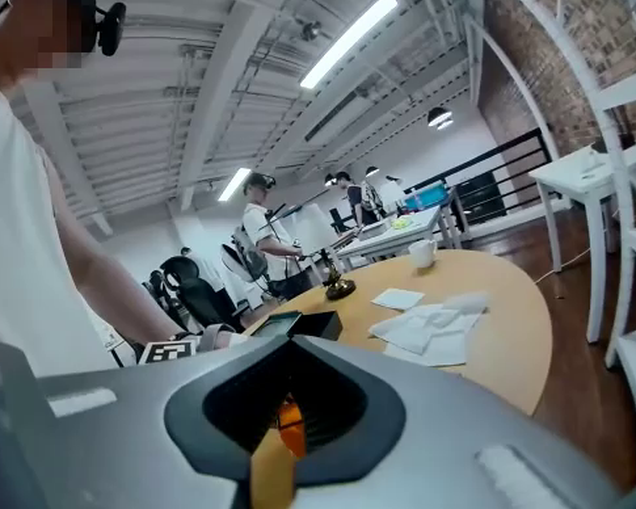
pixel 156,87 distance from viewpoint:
47.9 in
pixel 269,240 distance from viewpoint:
52.3 in
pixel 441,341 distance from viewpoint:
13.5 in
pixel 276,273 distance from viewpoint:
62.2 in
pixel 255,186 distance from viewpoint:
56.8 in
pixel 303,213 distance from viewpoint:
29.2 in
